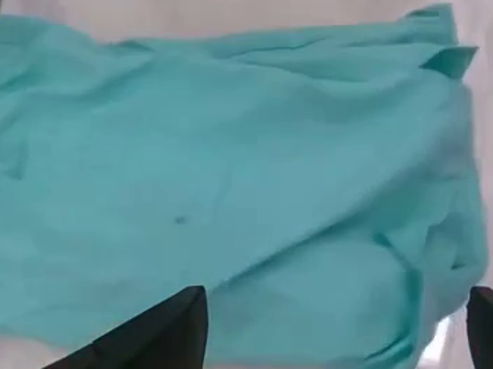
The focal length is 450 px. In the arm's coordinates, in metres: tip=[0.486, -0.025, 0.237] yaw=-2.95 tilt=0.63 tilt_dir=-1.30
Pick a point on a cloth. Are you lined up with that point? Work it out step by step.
Cloth: at (72, 203)
Spot straight below the gripper: (327, 338)
Error right in the image: about -0.200 m
Error up in the image: about 0.105 m
Image right, in the arm's axes = (cos(yaw), sin(yaw)) = (cos(-2.95), sin(-2.95)) = (-0.982, -0.190)
Image up, in the arm's axes = (-sin(yaw), cos(yaw)) = (0.190, -0.982)
Move = error right * image right + error up * image up = -0.200 * (-0.982, -0.190) + 0.105 * (0.190, -0.982) = (0.216, -0.065) m
Target = tip + move = (0.486, -0.025) + (0.216, -0.065) = (0.702, -0.090) m
Distance to move = sqrt(0.216^2 + (-0.065)^2) = 0.226 m
Lined up (within 0.02 m)? 0.226 >= 0.02, so no
